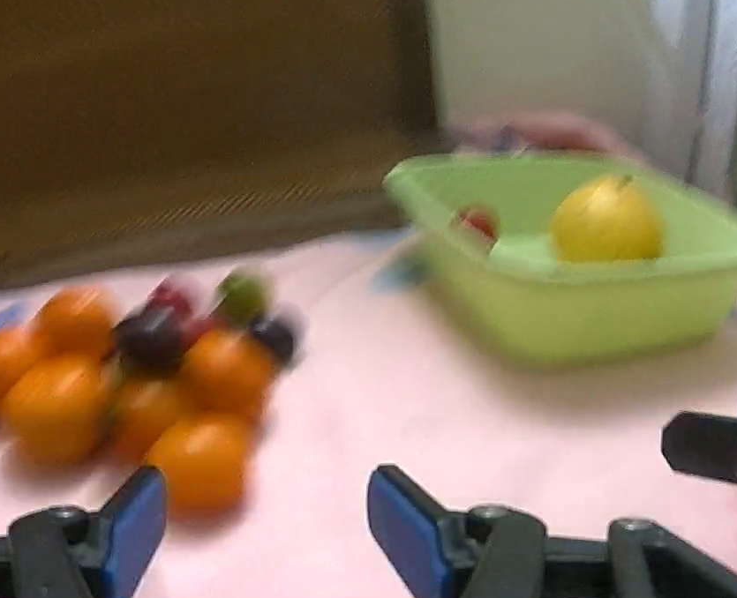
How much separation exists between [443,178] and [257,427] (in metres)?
0.207

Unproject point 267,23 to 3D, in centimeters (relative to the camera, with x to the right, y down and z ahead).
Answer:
(-6.2, -18.4, 40.8)

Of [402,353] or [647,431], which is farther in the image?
[402,353]

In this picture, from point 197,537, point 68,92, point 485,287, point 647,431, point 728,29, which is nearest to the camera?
point 197,537

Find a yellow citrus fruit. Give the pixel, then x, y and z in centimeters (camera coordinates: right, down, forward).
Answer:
(607, 220), at (12.3, -4.0, 32.0)

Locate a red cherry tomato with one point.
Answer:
(477,225)

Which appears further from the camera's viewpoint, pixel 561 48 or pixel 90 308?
pixel 561 48

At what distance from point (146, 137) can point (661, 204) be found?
0.330 meters

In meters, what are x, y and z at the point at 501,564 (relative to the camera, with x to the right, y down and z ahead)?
(0.020, 0.037, 0.087)

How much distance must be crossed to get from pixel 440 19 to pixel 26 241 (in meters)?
0.345

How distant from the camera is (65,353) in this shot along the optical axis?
25.8 centimetres

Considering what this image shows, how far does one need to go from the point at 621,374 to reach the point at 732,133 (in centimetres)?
41.2

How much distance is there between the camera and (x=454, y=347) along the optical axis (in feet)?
0.974

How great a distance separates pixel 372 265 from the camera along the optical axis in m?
0.372

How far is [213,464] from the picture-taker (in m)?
0.196

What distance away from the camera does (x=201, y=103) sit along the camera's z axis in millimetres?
414

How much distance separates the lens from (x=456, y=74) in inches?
19.81

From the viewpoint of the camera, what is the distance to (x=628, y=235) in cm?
31.7

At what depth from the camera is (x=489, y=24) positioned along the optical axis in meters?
0.497

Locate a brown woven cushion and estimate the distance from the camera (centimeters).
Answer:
(138, 13), 37.2 centimeters

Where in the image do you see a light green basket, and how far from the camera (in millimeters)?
[614,322], 268 millimeters
